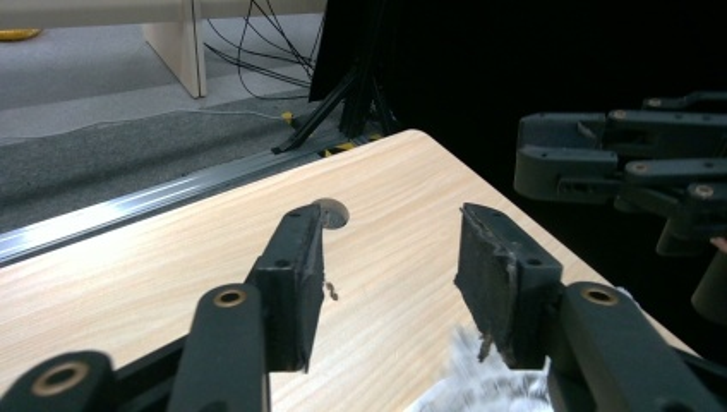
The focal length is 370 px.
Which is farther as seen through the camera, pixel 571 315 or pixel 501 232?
pixel 501 232

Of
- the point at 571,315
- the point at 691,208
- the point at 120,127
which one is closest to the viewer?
the point at 571,315

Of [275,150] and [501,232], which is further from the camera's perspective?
[275,150]

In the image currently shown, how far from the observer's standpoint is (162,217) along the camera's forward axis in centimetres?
38.4

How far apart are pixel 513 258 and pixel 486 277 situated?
1.3 cm

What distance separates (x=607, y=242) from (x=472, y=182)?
0.600 m

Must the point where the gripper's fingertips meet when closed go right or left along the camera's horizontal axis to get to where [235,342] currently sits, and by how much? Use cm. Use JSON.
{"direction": "left", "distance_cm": 3.0}

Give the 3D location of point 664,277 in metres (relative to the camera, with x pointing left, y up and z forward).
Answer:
(-0.699, -0.165, 0.858)

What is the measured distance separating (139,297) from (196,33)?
134.0 cm

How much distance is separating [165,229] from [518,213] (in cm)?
44.7

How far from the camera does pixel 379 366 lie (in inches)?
13.09

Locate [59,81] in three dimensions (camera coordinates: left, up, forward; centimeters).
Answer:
(116.5, 47.7, 141.2)

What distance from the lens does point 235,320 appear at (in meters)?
0.063

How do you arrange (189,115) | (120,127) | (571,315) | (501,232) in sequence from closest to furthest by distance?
(571,315) < (501,232) < (120,127) < (189,115)

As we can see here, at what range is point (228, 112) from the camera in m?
1.535

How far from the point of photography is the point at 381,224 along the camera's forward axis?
451 mm

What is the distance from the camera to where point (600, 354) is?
0.174 ft

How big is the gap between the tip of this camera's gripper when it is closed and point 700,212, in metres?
0.115

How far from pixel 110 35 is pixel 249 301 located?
7.128 ft

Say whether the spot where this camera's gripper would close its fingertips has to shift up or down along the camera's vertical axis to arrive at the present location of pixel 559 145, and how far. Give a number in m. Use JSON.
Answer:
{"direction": "up", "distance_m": 0.040}

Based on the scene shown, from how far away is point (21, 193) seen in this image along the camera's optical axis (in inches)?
41.80

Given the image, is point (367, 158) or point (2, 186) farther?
point (2, 186)

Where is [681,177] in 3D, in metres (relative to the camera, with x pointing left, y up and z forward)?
(-0.122, 0.011, 0.141)

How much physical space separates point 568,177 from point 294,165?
1280 millimetres

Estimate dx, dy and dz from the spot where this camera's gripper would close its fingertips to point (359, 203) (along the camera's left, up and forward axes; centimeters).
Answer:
(1.5, 1.1, 35.3)

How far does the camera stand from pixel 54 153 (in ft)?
3.861

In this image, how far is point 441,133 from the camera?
128.9 centimetres
